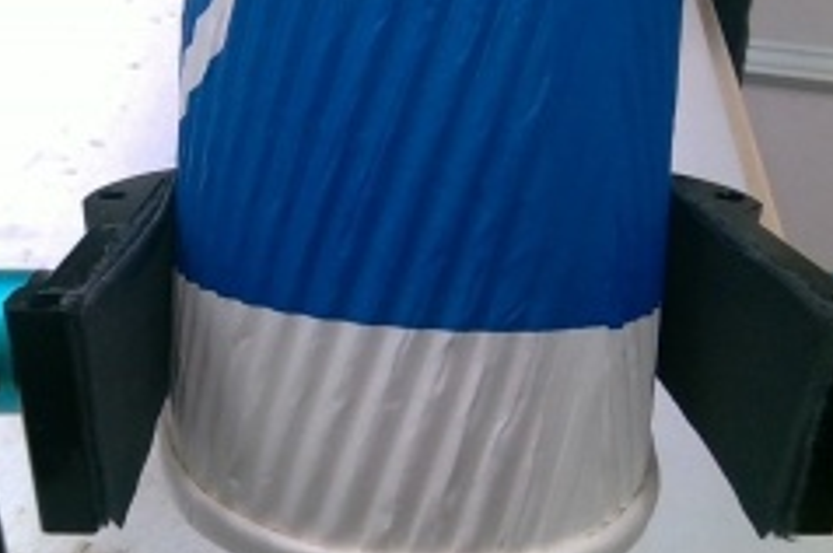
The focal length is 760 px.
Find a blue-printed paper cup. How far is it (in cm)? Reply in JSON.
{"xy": [432, 15], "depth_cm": 7.2}
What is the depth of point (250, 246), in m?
0.080
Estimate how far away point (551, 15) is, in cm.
7.2
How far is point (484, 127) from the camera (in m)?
0.073
